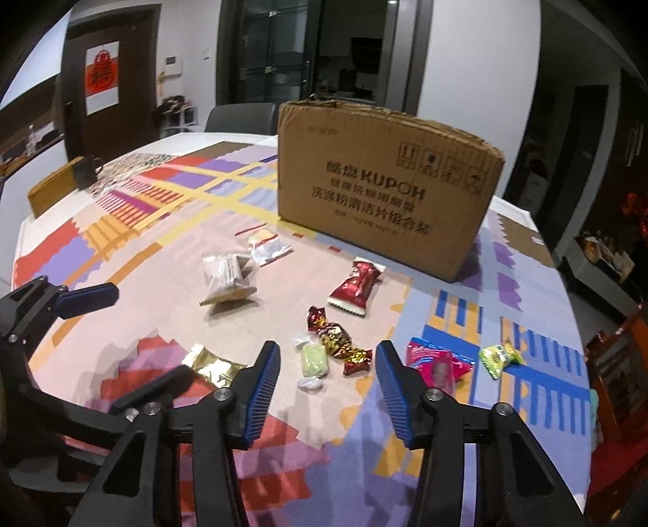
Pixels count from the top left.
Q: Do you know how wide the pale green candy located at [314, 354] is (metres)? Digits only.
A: 0.019
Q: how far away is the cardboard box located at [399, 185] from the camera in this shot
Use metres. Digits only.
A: 0.214
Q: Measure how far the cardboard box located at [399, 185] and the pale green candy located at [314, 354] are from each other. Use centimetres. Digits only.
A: 16.4
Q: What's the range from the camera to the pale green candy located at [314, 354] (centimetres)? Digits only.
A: 17.5
